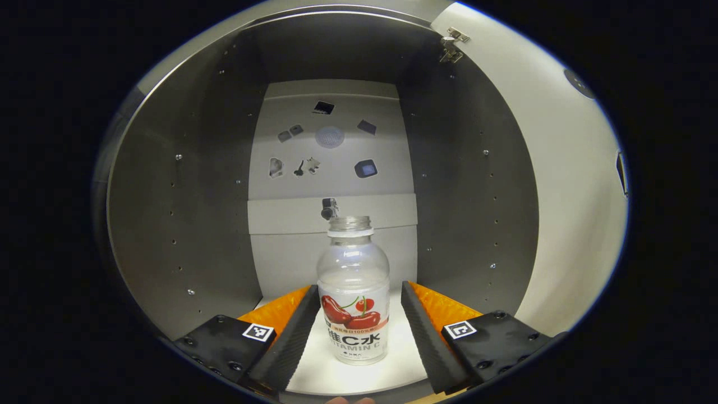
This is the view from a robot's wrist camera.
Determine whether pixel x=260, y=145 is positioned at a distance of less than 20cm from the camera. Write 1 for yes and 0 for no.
0
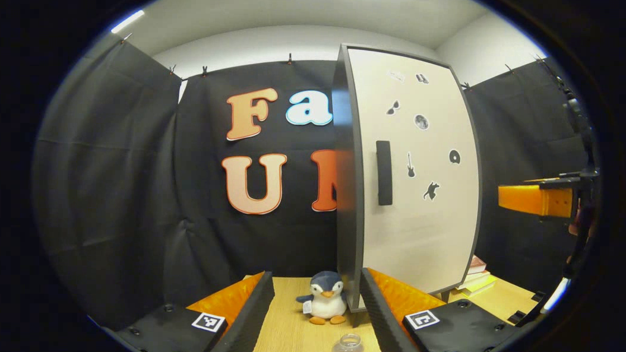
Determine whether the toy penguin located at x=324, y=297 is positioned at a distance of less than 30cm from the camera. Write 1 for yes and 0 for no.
0
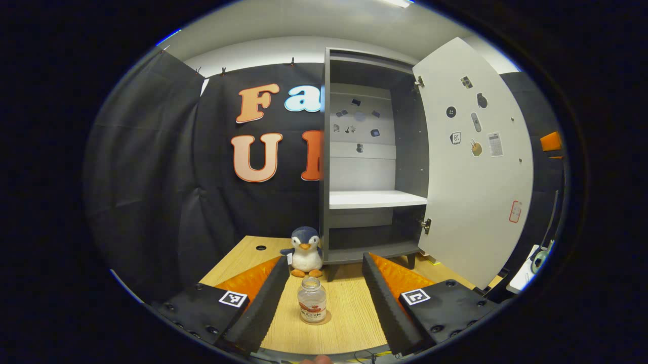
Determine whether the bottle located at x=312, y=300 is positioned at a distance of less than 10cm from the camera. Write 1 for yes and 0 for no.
0
